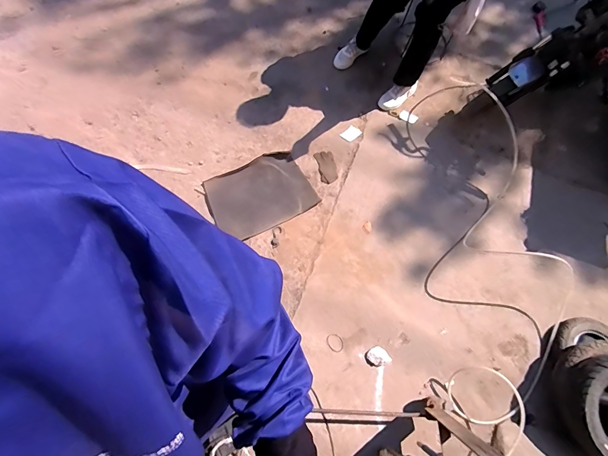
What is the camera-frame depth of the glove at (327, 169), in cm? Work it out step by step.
Opposite edges: (321, 151), (332, 183)
Actual size across the view ≈ 17.1 cm
Apparent size = sqrt((332 - 321)^2 + (183 - 151)^2) = 34 px
Focal length ≈ 340 px
Depth = focal length * actual size / apparent size = 340 * 17.1 / 34 = 171.0 cm
